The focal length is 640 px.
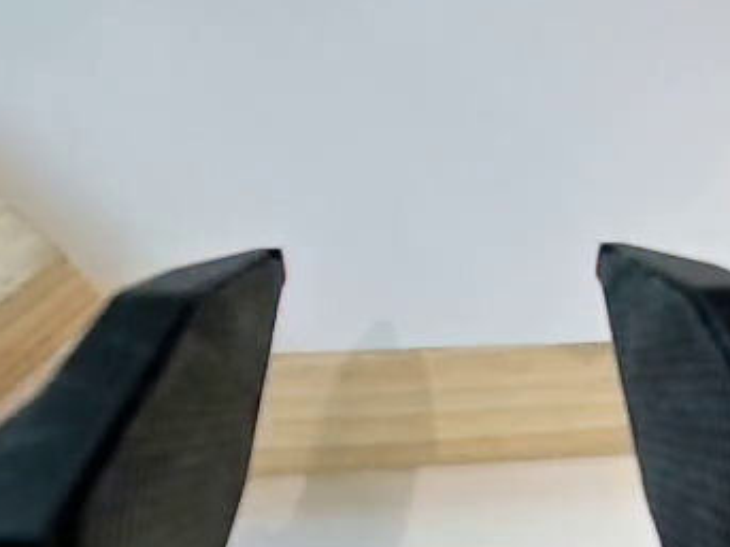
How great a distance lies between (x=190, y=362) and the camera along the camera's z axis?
0.07m

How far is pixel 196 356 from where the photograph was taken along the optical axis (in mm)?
73

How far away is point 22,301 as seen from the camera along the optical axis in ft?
0.45

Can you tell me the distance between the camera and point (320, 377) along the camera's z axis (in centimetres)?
15.3

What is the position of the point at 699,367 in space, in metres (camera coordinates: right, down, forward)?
(0.035, 0.010, 0.066)

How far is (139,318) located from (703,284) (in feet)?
0.20

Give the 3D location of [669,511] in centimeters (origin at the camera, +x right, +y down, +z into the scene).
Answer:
(3.7, 2.9, 7.7)

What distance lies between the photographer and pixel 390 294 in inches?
6.56

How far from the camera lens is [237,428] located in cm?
8.7

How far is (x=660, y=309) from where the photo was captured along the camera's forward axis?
0.08 meters

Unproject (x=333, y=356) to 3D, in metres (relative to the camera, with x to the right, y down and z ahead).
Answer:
(-0.007, 0.020, 0.156)

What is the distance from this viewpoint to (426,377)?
153 millimetres

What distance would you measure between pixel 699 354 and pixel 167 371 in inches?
2.15

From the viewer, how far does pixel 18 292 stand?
138mm
